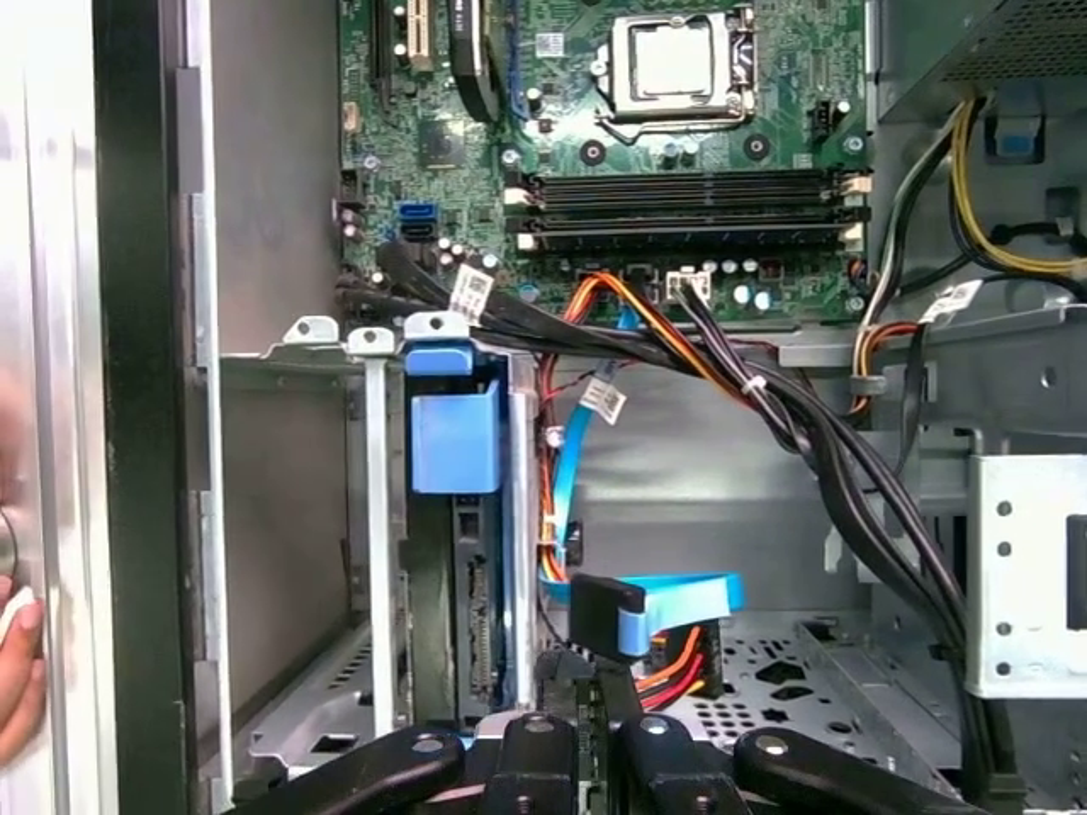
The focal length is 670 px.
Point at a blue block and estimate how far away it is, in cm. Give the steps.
Location: (454, 425)
Endpoints: (456, 394), (456, 493)
Apparent span = 493 − 394 = 99 px
Actual span ≈ 2.6 cm
Depth = focal length × actual span / apparent span = 670 × 2.6 / 99 = 17.6 cm
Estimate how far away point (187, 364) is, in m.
0.17
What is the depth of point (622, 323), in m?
0.27
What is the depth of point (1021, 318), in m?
0.19
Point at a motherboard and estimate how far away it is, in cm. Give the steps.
Location: (658, 143)
Endpoints: (342, 163), (867, 163)
Apparent span = 867 − 342 = 525 px
Actual span ≈ 24.3 cm
Depth = focal length × actual span / apparent span = 670 × 24.3 / 525 = 31.0 cm
